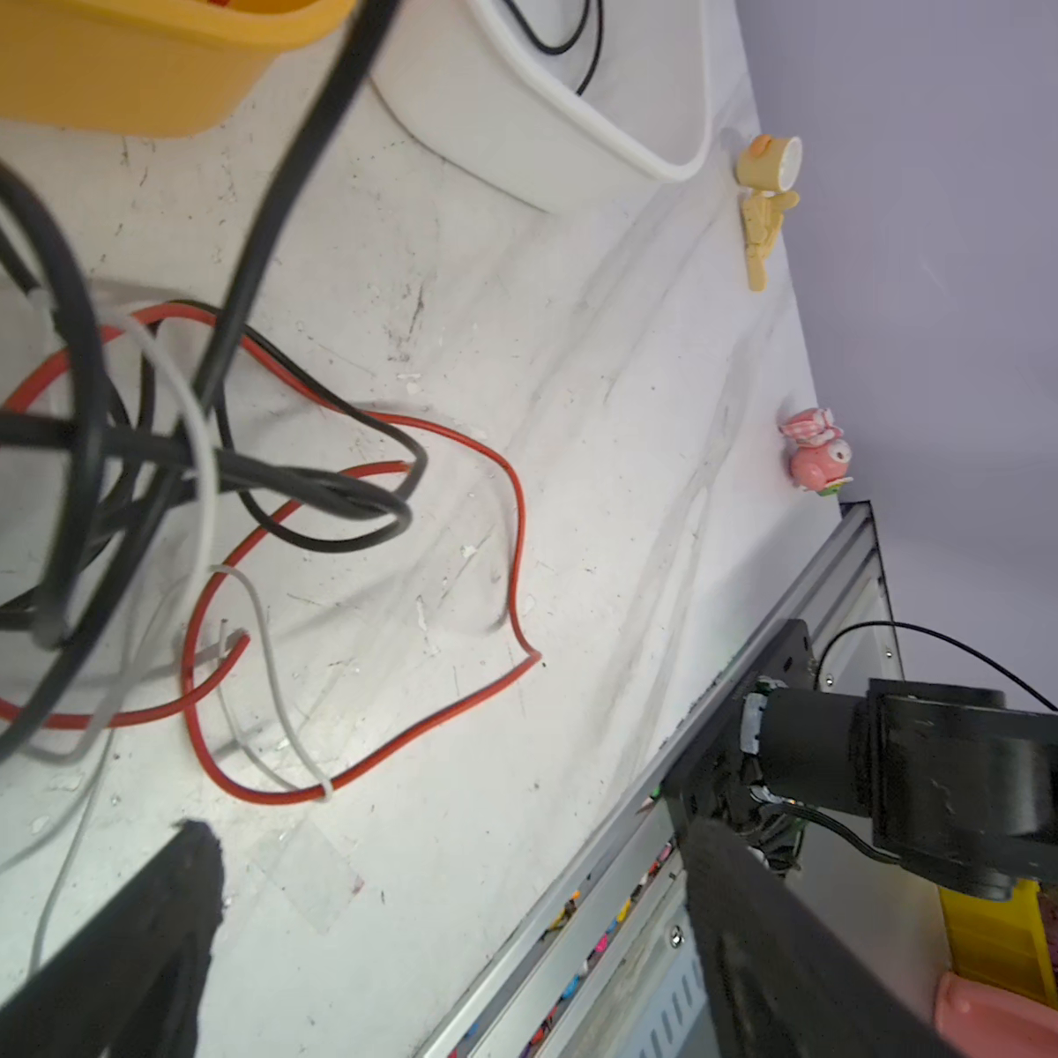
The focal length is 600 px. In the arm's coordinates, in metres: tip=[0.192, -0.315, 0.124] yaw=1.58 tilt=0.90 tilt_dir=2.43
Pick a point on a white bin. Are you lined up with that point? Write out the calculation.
White bin: at (569, 148)
Going straight down, the gripper lands at: (221, 756)
Offset right in the picture ≈ 0.099 m
Offset up in the picture ≈ 0.202 m
Picture right, in the arm's axes = (cos(yaw), sin(yaw)) = (cos(1.58), sin(1.58)) = (-0.009, 1.000)
Picture up, in the arm's axes = (-sin(yaw), cos(yaw)) = (-1.000, -0.009)
Move = offset right × picture right + offset up × picture up = 0.099 × (-0.009, 1.000) + 0.202 × (-1.000, -0.009) = (-0.203, 0.097) m
Target = tip + move = (0.192, -0.315) + (-0.203, 0.097) = (-0.011, -0.218) m
Distance to move = √((-0.203)² + 0.097²) = 0.225 m
Lined up (within 0.02 m)? 0.225 ≥ 0.02, so no
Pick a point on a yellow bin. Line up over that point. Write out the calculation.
Yellow bin: at (139, 68)
Going straight down, the gripper lands at: (221, 756)
Offset right in the picture ≈ -0.044 m
Offset up in the picture ≈ 0.149 m
Picture right, in the arm's axes = (cos(yaw), sin(yaw)) = (cos(1.58), sin(1.58)) = (-0.009, 1.000)
Picture up, in the arm's axes = (-sin(yaw), cos(yaw)) = (-1.000, -0.009)
Move = offset right × picture right + offset up × picture up = -0.044 × (-0.009, 1.000) + 0.149 × (-1.000, -0.009) = (-0.149, -0.045) m
Target = tip + move = (0.192, -0.315) + (-0.149, -0.045) = (0.043, -0.360) m
Distance to move = √((-0.149)² + (-0.045)²) = 0.156 m
Lined up already (within 0.02 m)? 0.156 ≥ 0.02, so no
